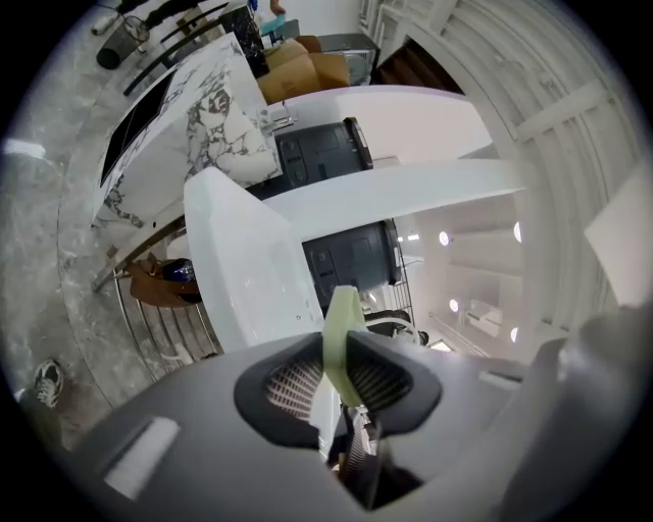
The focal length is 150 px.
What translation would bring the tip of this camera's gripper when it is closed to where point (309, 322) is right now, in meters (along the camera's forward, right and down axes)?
(0.412, -0.076, 0.171)

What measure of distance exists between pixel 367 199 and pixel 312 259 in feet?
1.58

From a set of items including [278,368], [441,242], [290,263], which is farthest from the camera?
[441,242]

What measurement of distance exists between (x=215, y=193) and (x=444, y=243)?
669.1 centimetres

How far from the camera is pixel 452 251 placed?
204.55 inches

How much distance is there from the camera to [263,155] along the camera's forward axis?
0.44 metres

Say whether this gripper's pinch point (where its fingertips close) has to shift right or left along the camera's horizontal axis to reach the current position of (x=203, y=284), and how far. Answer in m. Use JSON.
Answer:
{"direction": "left", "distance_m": 0.158}

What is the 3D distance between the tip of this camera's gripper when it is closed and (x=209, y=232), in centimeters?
17.7

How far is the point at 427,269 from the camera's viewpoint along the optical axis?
215.31 inches

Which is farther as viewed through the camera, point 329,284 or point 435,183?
point 329,284

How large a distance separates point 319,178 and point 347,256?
0.52m

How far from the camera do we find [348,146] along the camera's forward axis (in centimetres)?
86.9

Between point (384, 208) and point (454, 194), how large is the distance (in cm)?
39.1

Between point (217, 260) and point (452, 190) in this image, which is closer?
point (217, 260)

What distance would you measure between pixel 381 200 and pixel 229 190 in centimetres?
56.4

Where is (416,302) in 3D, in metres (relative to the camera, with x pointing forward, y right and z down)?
(5.729, 3.627, 1.754)

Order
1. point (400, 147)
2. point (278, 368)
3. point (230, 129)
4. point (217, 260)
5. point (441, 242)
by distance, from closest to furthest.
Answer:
1. point (278, 368)
2. point (217, 260)
3. point (230, 129)
4. point (400, 147)
5. point (441, 242)

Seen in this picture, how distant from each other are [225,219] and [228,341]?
163mm

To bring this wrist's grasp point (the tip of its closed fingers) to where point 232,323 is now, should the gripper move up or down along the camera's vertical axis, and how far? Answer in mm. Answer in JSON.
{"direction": "down", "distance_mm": 24}

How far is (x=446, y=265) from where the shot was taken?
541.0 centimetres

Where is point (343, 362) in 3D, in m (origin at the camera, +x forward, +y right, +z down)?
(0.098, 0.010, 0.073)

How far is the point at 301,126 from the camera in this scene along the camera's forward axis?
88.3cm

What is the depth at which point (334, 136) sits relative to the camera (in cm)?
86.1

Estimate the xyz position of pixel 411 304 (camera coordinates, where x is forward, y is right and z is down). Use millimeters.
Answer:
(5761, 3410, 1834)

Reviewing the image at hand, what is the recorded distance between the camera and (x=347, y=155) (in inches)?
34.62

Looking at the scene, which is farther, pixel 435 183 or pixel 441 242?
pixel 441 242

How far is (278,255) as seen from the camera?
50.1cm
